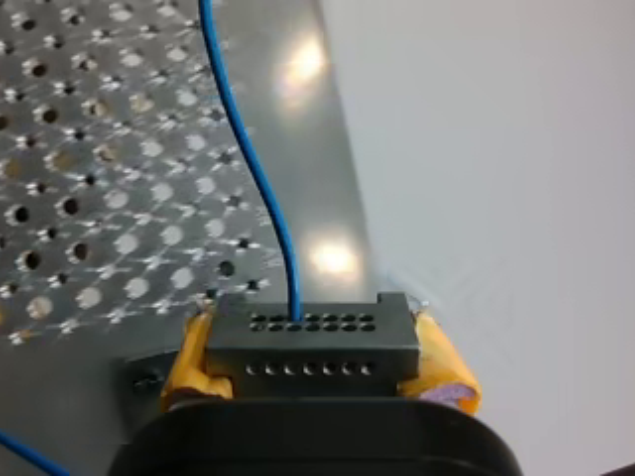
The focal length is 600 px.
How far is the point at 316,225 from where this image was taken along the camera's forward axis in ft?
0.932

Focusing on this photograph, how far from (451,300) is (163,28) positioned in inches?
7.79

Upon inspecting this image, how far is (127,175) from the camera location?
26.2 centimetres

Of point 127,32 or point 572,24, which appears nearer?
point 127,32

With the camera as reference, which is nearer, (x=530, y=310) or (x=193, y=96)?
(x=193, y=96)

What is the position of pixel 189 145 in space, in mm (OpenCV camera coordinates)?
(-58, -42, 269)

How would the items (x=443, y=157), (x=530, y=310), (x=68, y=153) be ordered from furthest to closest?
(x=530, y=310), (x=443, y=157), (x=68, y=153)

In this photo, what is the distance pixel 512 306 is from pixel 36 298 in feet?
0.793

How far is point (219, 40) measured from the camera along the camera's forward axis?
0.901 feet

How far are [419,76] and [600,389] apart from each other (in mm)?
211

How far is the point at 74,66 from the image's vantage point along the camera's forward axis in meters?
0.258

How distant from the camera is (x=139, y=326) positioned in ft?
0.855

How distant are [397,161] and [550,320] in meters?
0.128

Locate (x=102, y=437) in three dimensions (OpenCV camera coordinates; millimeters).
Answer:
(-93, 86, 255)

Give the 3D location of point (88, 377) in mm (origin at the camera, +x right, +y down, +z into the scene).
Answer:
(-99, 60, 254)

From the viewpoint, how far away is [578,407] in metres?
0.352

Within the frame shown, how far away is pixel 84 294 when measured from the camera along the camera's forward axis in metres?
0.255

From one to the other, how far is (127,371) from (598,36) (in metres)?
0.302

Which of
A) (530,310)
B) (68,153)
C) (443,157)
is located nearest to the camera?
(68,153)

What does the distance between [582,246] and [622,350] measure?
6.9 centimetres

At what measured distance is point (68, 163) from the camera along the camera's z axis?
0.255m

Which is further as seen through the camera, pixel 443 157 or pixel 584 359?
pixel 584 359

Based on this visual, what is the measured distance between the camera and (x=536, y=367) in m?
0.341
